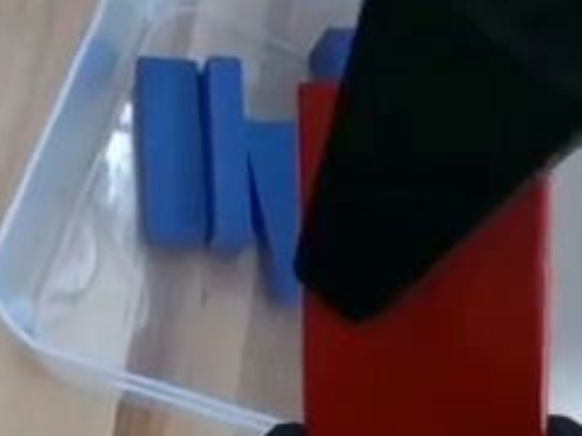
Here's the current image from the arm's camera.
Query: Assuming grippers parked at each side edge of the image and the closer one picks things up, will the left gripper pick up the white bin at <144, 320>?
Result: yes
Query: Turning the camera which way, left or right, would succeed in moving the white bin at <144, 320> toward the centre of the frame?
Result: left
